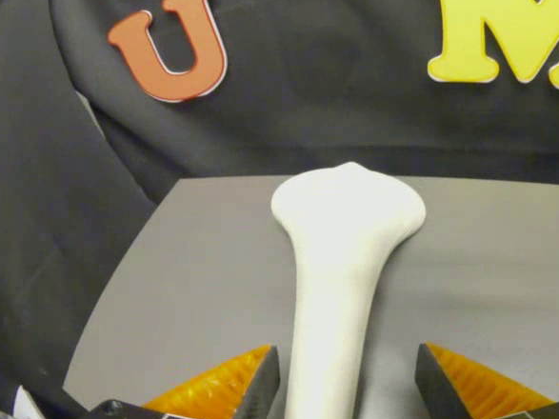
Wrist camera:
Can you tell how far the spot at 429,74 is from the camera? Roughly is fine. roughly 0.41 m
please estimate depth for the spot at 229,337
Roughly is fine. roughly 0.20 m
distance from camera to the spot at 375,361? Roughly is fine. roughly 0.16 m
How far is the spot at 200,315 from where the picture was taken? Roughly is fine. roughly 0.22 m
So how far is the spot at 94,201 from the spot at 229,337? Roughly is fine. roughly 0.71 m
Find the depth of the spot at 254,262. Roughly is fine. roughly 0.25 m
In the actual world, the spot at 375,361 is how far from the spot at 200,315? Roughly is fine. roughly 0.14 m
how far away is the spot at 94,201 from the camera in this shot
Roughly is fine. roughly 0.71 m
